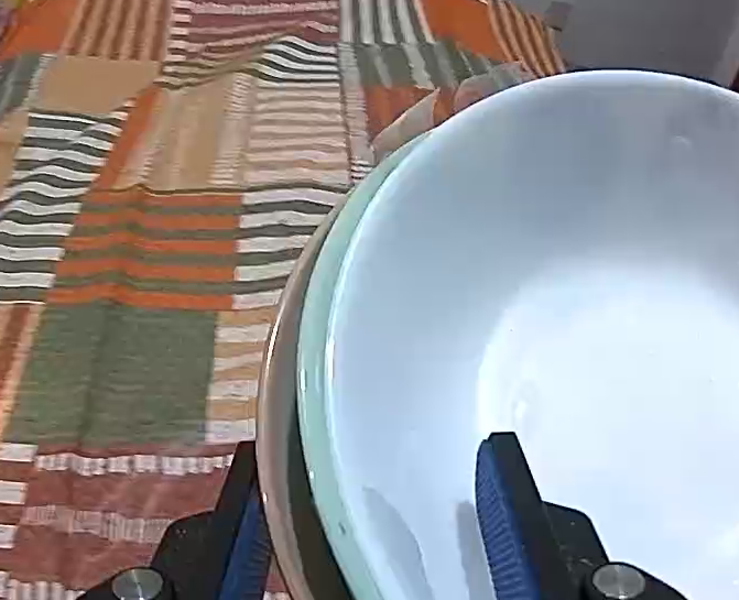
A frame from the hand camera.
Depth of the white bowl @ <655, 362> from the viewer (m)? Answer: 0.149
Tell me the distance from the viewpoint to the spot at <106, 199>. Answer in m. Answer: 0.446
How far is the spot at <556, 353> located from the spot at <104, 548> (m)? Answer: 0.221
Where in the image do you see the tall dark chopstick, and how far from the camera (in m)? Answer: Can't see any tall dark chopstick
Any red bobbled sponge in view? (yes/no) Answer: No
